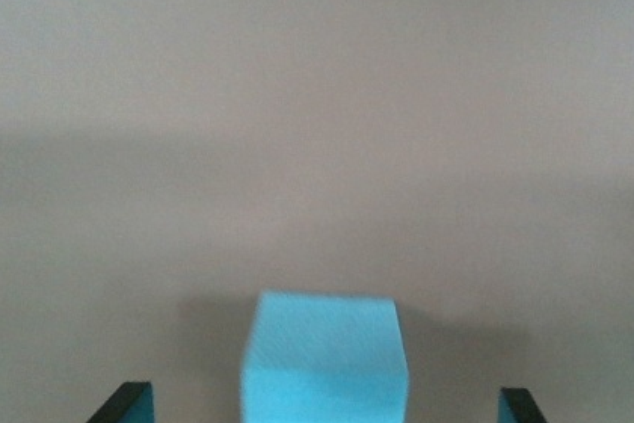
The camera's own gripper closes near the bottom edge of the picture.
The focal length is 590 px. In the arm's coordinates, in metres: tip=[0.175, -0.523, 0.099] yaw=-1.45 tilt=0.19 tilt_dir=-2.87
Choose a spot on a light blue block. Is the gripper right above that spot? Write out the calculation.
Light blue block: at (325, 399)
Spot straight below the gripper: (333, 269)
Error right in the image ≈ -0.003 m
Error up in the image ≈ -0.021 m
Image right, in the arm's axes = (cos(yaw), sin(yaw)) = (cos(-1.45), sin(-1.45)) = (0.121, -0.993)
Image up, in the arm's axes = (-sin(yaw), cos(yaw)) = (0.993, 0.121)
Move = error right * image right + error up * image up = -0.003 * (0.121, -0.993) + (-0.021) * (0.993, 0.121) = (-0.021, 0.000) m
Target = tip + move = (0.175, -0.523) + (-0.021, 0.000) = (0.154, -0.523) m
Length of the move = sqrt((-0.021)^2 + 0.000^2) = 0.021 m
Lined up (within 0.02 m)? 0.021 >= 0.02, so no
